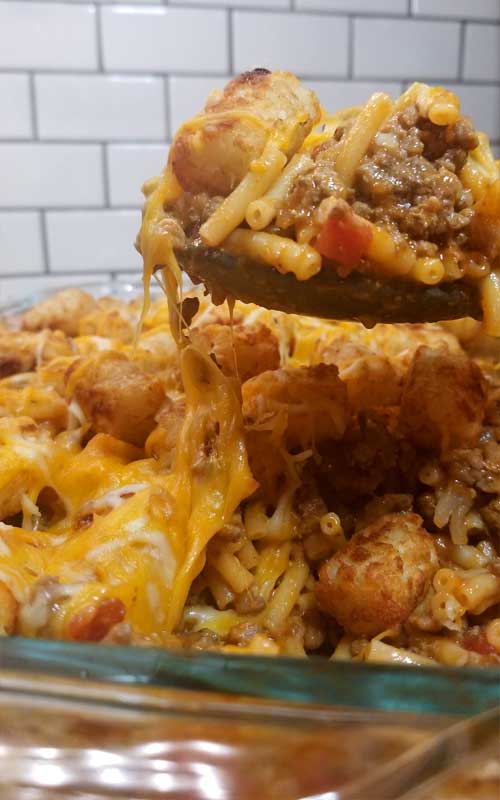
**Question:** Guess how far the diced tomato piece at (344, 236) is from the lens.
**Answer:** 0.277 m

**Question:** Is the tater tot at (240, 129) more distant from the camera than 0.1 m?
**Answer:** yes

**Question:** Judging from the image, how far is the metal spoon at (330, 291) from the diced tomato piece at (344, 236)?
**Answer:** 0.018 m

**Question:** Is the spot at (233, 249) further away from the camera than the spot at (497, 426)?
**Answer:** no

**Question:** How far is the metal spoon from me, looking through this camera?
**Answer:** 0.292 m

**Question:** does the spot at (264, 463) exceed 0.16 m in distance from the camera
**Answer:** yes

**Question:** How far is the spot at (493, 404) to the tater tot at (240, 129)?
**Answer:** 0.114 m

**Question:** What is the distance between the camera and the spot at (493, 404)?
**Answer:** 0.349 m

